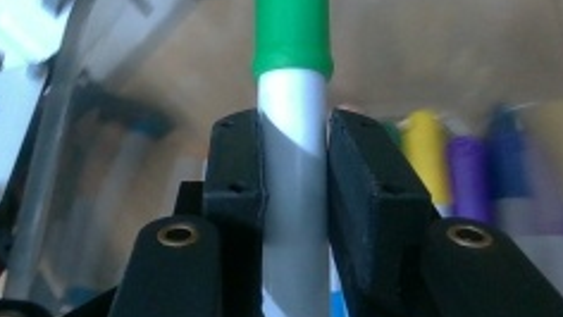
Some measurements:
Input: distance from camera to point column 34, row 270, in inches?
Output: Point column 34, row 270 sits about 5.7 in away.
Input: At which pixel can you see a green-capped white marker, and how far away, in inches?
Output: column 292, row 63, 4.1 in
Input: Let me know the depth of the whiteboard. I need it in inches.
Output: No whiteboard in view, so I can't say.
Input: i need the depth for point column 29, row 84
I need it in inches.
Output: Depth: 7.6 in.
